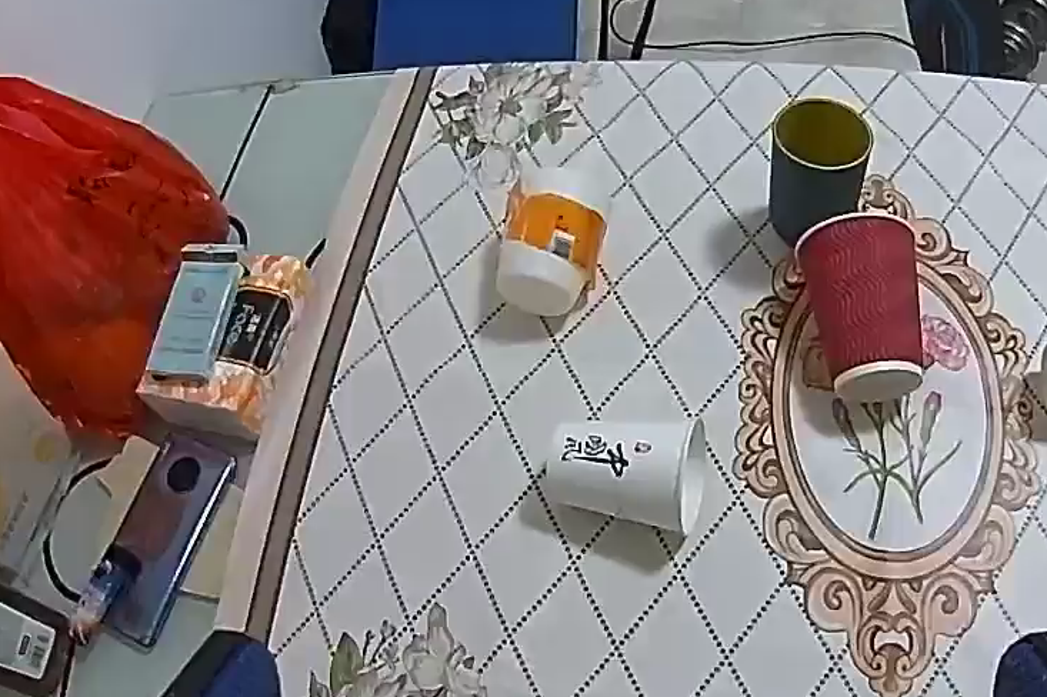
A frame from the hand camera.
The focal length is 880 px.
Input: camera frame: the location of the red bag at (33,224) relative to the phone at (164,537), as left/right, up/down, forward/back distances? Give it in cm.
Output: 9.6 to the left, 23.3 up, 4.8 back
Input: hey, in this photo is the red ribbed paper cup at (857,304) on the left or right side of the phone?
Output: right
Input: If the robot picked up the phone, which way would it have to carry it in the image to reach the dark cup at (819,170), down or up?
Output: up
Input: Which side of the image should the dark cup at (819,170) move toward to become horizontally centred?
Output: left
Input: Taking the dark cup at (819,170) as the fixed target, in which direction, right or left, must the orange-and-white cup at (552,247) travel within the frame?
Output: right
